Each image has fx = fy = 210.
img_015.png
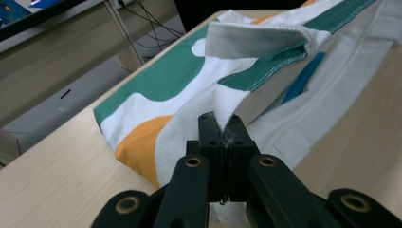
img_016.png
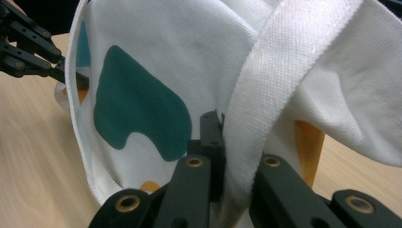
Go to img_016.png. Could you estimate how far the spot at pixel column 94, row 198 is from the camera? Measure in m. ~0.26 m
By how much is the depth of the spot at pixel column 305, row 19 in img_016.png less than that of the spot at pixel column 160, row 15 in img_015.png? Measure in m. 1.77 m
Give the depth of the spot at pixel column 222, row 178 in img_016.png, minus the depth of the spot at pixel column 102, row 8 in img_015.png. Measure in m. -1.45 m
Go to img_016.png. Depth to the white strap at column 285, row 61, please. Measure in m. ~0.06 m
